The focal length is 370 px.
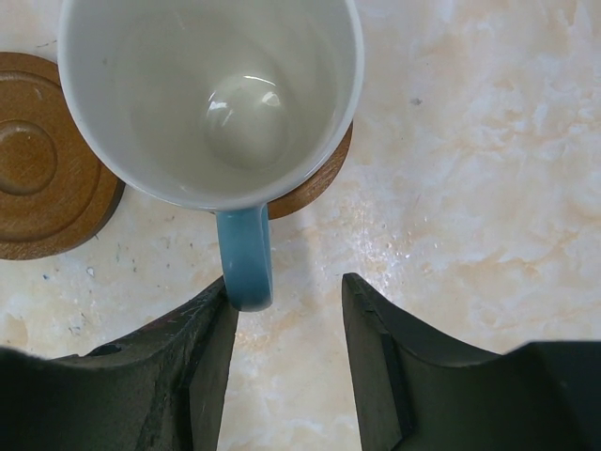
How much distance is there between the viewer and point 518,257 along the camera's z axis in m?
0.218

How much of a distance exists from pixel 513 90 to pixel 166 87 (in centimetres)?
19.0

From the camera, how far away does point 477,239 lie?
216 mm

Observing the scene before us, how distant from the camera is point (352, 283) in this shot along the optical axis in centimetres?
12.7

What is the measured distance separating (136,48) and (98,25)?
15 mm

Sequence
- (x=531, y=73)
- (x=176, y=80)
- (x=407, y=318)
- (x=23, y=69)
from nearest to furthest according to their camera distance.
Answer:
1. (x=407, y=318)
2. (x=176, y=80)
3. (x=23, y=69)
4. (x=531, y=73)

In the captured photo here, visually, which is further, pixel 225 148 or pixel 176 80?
pixel 225 148

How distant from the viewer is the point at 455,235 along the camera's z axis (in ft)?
0.708

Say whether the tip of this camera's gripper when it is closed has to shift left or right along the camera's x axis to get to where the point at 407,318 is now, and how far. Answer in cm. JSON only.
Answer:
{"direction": "right", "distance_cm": 3.1}

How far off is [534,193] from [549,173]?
0.015m

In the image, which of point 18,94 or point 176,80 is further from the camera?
point 18,94

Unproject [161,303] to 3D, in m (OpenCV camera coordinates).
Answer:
(-0.081, 0.044, 0.213)

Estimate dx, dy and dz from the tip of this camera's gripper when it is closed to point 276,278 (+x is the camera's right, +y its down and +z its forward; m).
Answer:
(-0.010, 0.009, 0.065)

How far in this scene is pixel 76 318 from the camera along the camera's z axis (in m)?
0.211

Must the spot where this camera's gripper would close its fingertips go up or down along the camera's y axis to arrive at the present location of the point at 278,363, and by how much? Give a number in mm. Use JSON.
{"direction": "down", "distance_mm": 60}

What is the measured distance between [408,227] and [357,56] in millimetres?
133

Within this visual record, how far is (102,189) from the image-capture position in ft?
0.646

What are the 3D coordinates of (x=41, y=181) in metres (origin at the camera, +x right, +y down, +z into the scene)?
(-0.141, -0.026, 0.199)

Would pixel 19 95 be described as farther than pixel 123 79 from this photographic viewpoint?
Yes

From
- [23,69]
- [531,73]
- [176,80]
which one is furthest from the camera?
[531,73]

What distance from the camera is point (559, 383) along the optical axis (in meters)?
0.034

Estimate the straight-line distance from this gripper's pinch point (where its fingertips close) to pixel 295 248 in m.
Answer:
0.065

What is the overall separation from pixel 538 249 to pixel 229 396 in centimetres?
20.4

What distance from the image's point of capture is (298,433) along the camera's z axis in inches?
8.72

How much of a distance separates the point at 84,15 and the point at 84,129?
3.2 centimetres

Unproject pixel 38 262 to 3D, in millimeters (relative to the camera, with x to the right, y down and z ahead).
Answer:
(-150, 19, 208)

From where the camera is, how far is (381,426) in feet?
0.276
